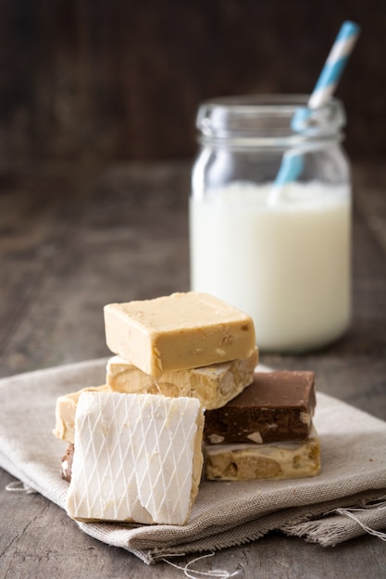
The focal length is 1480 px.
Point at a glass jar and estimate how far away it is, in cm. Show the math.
Location: (273, 217)
Opposite edges: (255, 97), (295, 351)
Apparent span = √((295 − 255)² + (351 − 97)²) = 257 px
True span ≈ 13.2 cm
Distance from the camera = focal length × true span ÷ apparent span = 1480 × 13.2 ÷ 257 = 76.0 cm
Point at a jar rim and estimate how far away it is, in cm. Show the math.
Location: (267, 117)
Opposite edges: (196, 117), (344, 117)
Apparent span = 344 − 196 = 148 px
True span ≈ 7.5 cm
Distance from the camera = focal length × true span ÷ apparent span = 1480 × 7.5 ÷ 148 = 75.0 cm
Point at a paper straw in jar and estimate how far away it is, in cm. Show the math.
Location: (317, 100)
Opposite edges: (270, 202), (354, 22)
Apparent span = √((354 − 270)² + (202 − 22)²) = 199 px
True span ≈ 10.0 cm
Distance from the camera = focal length × true span ÷ apparent span = 1480 × 10.0 ÷ 199 = 74.4 cm
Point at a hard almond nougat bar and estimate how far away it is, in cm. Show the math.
Location: (179, 332)
Opposite edges: (106, 332), (253, 332)
Apparent span = 253 − 106 = 147 px
True span ≈ 5.7 cm
Distance from the camera = focal length × true span ÷ apparent span = 1480 × 5.7 ÷ 147 = 57.4 cm
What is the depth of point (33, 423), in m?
0.63
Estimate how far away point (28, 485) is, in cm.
59.5
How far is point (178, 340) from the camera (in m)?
0.56
